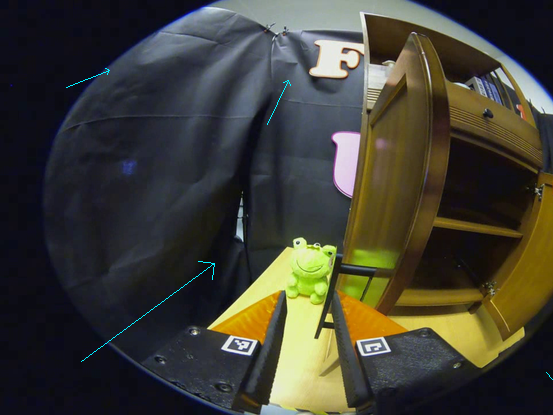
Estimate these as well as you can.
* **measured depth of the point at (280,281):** 67.5 centimeters
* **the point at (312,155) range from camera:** 75.6 centimeters
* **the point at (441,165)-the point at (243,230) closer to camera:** the point at (441,165)
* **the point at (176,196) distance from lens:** 44.8 centimeters
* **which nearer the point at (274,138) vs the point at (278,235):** the point at (274,138)
